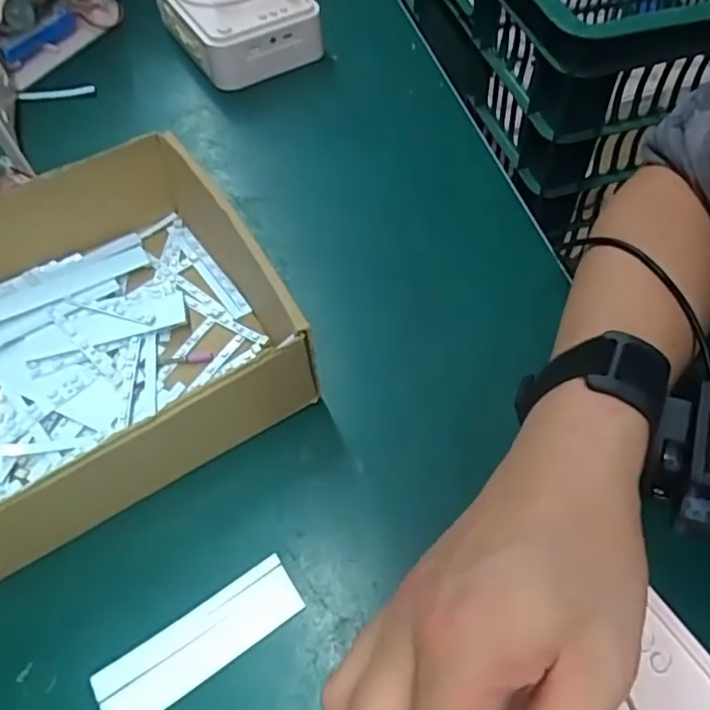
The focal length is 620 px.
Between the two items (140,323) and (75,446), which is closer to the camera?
(75,446)

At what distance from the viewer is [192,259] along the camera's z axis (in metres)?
0.401

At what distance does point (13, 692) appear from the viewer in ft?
0.955

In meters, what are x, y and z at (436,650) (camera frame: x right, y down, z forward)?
(0.025, 0.087, 0.188)

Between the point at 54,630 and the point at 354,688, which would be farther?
the point at 54,630

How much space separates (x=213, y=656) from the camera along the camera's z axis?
0.950 ft

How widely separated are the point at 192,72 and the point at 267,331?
267mm

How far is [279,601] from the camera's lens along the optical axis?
0.298 meters

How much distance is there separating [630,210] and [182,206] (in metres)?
0.275

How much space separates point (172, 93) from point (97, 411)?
27.5 centimetres

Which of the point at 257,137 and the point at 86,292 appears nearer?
the point at 86,292

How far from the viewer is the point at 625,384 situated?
232 millimetres

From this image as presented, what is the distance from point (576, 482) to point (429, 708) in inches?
3.33

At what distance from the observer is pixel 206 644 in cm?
29.2

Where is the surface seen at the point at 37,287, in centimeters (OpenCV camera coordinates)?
(-18.5, -4.2, 38.8)

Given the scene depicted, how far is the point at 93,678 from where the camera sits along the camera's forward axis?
0.944 ft

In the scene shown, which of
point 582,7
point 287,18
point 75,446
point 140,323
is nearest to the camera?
point 75,446

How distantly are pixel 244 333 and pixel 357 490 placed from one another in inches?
4.43

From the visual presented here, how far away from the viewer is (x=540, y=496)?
210 millimetres

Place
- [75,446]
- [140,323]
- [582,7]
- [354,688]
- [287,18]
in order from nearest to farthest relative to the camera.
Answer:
[354,688]
[75,446]
[140,323]
[287,18]
[582,7]

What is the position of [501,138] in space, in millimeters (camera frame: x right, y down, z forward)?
(142, -209, 570)

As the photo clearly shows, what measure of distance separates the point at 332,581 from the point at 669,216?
0.246 meters

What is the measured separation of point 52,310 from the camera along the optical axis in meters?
0.378
